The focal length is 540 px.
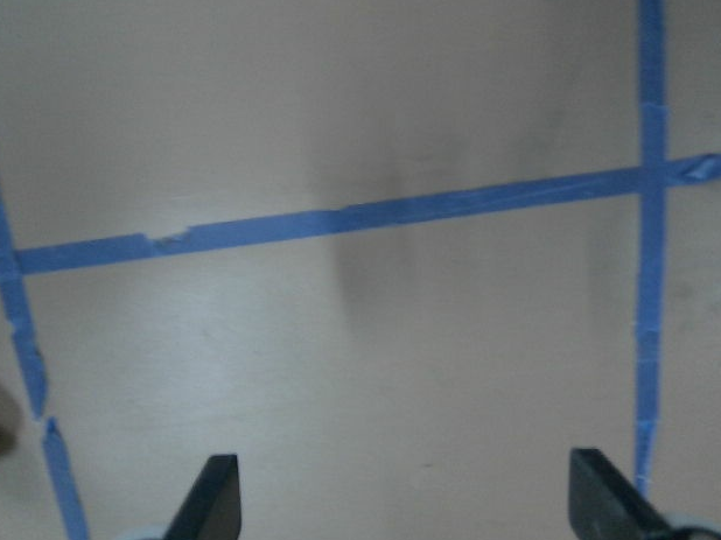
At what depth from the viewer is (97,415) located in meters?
0.22

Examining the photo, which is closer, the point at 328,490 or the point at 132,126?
the point at 132,126

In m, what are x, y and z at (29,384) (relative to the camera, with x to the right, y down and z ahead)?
(-0.132, 0.046, 0.215)

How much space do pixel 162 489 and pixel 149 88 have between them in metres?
0.16

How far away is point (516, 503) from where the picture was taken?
234 millimetres

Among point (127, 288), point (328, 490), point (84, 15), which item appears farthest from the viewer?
point (328, 490)

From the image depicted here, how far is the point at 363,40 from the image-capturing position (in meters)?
0.19

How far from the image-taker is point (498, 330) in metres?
0.21

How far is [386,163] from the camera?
0.20 meters

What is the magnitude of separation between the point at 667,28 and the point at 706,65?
0.066 ft

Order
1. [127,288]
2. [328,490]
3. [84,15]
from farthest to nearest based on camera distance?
[328,490], [127,288], [84,15]

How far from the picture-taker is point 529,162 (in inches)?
7.89

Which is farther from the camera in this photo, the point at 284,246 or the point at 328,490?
the point at 328,490

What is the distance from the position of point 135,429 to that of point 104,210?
0.295ft

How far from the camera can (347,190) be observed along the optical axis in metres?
0.20

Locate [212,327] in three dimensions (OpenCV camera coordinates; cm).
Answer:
(-5.8, 2.2, 21.2)

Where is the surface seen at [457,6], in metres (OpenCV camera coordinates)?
(0.034, -0.092, 0.188)

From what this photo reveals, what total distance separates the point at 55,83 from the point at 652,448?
10.79 inches

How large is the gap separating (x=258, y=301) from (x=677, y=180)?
0.17 m

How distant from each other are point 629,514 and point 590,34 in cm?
15.7

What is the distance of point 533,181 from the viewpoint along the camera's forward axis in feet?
0.66

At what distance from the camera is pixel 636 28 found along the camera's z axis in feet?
0.62

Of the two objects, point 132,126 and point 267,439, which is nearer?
point 132,126
